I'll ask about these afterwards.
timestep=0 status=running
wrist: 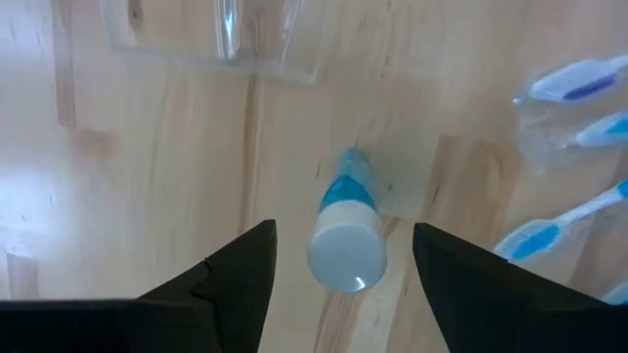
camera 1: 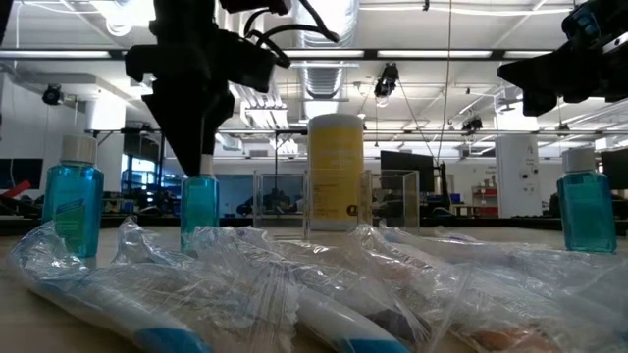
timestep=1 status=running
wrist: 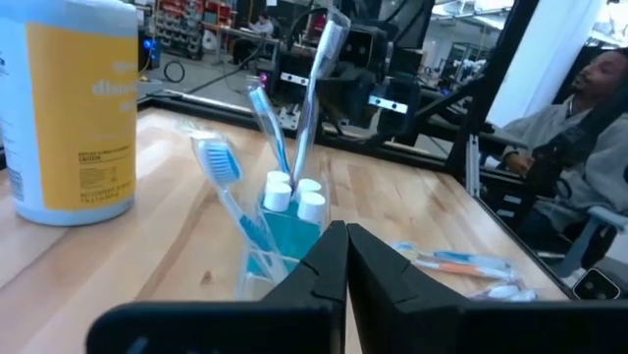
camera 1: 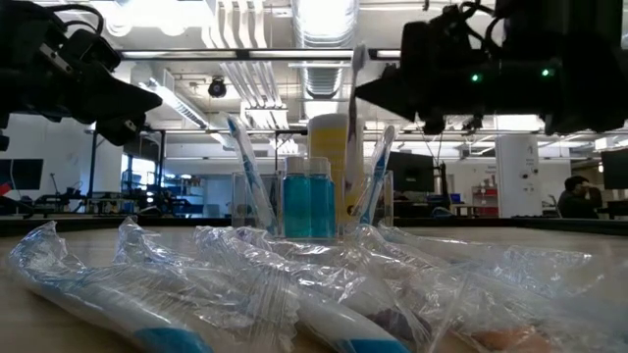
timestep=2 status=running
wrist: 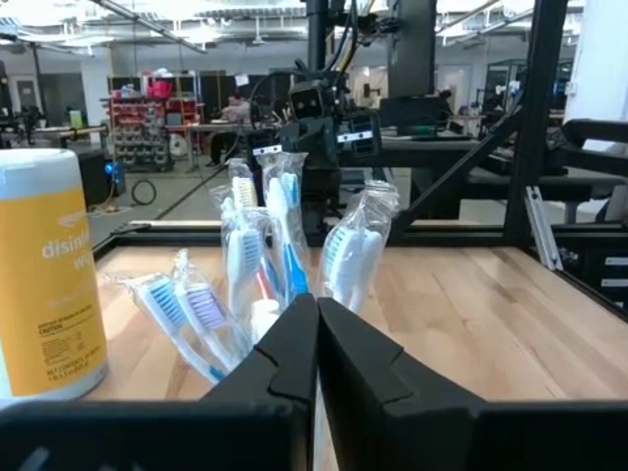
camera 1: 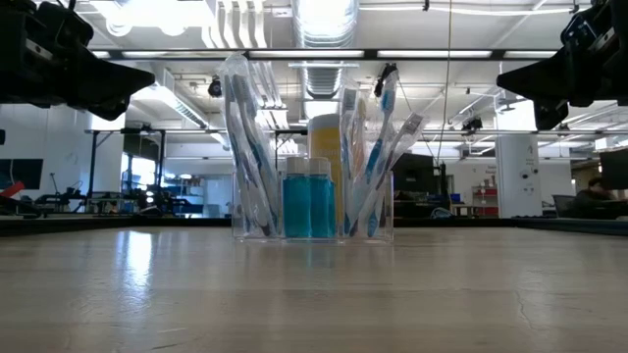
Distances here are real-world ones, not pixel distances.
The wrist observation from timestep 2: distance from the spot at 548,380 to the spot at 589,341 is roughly 11 centimeters
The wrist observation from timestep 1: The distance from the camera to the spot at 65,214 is 31 centimeters.
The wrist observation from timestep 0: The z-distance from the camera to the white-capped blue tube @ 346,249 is 10 centimeters.
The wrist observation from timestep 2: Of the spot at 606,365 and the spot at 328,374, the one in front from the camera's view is the spot at 328,374.
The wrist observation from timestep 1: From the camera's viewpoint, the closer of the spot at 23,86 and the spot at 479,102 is the spot at 23,86.
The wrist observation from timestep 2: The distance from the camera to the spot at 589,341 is 48 centimeters.
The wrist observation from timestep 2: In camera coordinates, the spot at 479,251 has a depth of 76 centimeters.
